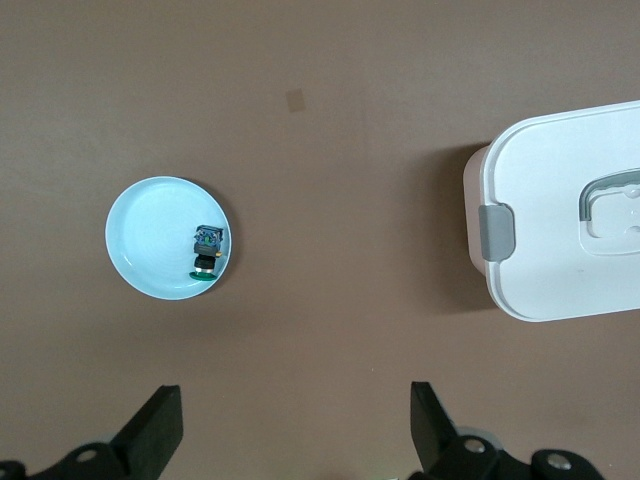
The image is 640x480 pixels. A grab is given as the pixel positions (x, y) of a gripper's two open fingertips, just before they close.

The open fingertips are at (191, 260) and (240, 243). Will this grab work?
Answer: Yes

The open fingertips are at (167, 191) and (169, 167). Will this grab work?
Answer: Yes

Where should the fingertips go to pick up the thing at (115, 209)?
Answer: [[189, 248], [232, 274]]

